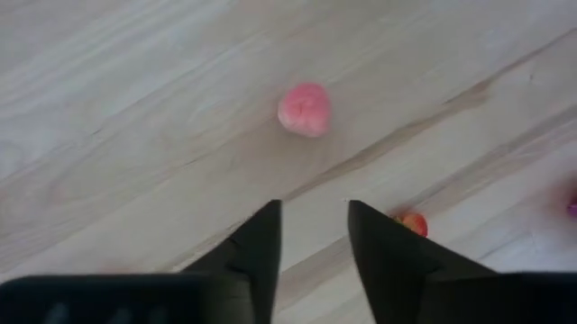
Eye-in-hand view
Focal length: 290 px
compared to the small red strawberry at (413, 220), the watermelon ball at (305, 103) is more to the left in this shot.
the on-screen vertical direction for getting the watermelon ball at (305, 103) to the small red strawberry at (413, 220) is down
